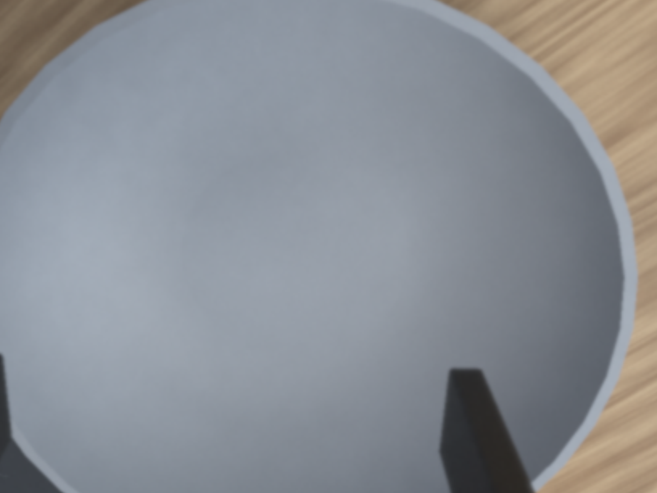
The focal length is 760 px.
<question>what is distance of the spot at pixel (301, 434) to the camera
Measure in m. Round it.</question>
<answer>I'd estimate 0.24 m.</answer>
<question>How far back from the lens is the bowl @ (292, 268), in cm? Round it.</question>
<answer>Close to 22 cm.</answer>
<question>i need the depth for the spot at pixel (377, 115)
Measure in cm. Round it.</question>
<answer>Roughly 20 cm.</answer>
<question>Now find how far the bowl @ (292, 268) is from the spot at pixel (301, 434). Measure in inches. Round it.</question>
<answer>approx 2 in</answer>
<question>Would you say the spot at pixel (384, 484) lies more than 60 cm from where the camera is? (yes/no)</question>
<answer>no</answer>
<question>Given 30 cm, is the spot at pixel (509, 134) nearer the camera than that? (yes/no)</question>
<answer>yes</answer>
